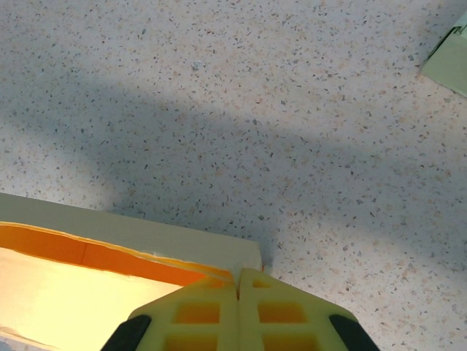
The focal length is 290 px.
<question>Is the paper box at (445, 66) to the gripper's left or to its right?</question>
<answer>Right.</answer>
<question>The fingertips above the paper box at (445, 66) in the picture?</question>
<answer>No.</answer>
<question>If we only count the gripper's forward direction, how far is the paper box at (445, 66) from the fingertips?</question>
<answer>Close to 134 millimetres.</answer>
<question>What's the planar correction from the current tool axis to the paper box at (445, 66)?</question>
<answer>It's 138 millimetres right and 56 millimetres up in the gripper's frame.</answer>
